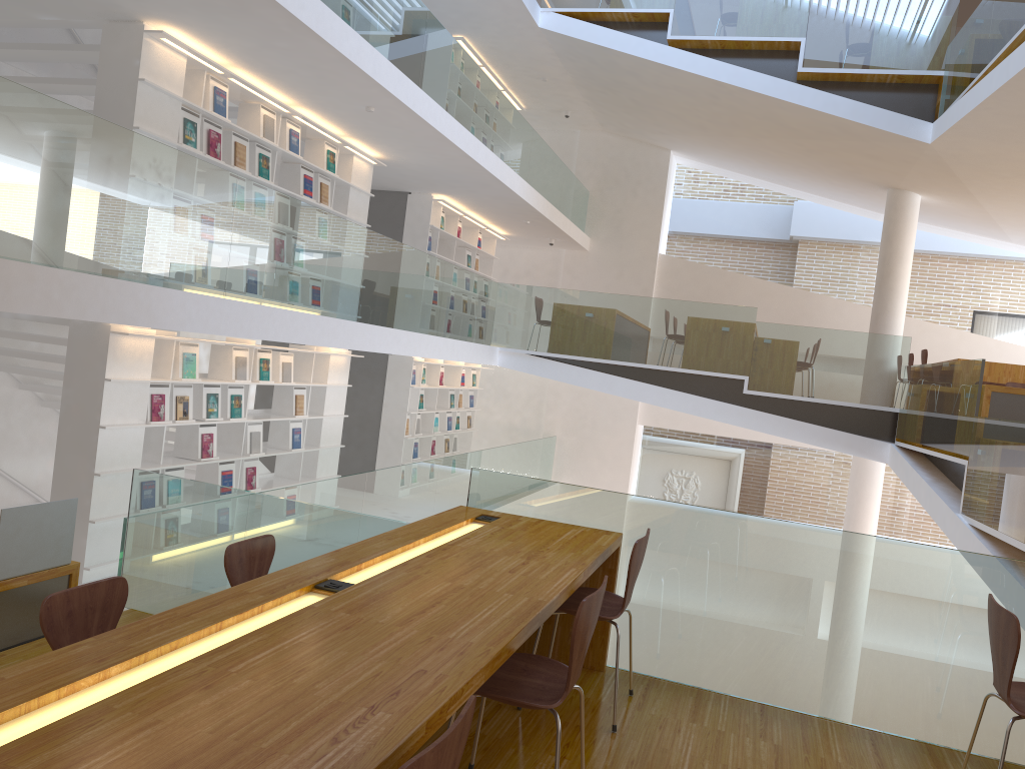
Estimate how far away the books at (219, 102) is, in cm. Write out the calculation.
Endpoints: (220, 88), (220, 115)
Real span ≈ 21.2 cm
Apparent span = 115 - 88 = 27 px
Focal length ≈ 890 px
Distance from the camera = focal length · real span / apparent span = 890 · 21.2 / 27 = 698.8 cm
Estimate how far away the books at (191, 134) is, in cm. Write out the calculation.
Endpoints: (190, 119), (190, 146)
Real span ≈ 20.6 cm
Apparent span = 146 - 119 = 27 px
Distance from the camera = focal length · real span / apparent span = 890 · 20.6 / 27 = 679.0 cm
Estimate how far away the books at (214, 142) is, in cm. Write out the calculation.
Endpoints: (214, 129), (213, 158)
Real span ≈ 22.1 cm
Apparent span = √((214 - 213)² + (158 - 129)²) = 29 px
Distance from the camera = focal length · real span / apparent span = 890 · 22.1 / 29 = 678.2 cm
